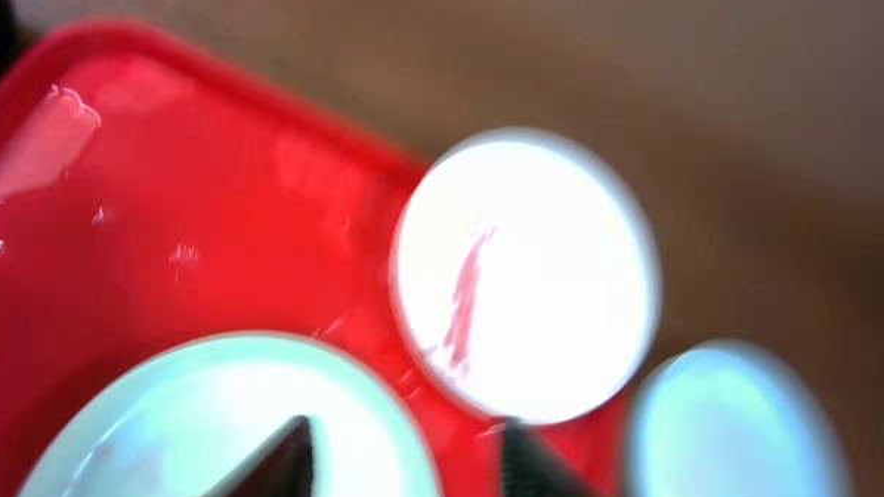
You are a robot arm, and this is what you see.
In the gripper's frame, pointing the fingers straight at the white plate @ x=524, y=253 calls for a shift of 8 cm to the right and 6 cm down.
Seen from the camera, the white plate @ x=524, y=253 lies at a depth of 33 cm.
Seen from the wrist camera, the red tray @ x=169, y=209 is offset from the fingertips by 13 cm to the left.
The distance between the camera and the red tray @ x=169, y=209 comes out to 27 cm.
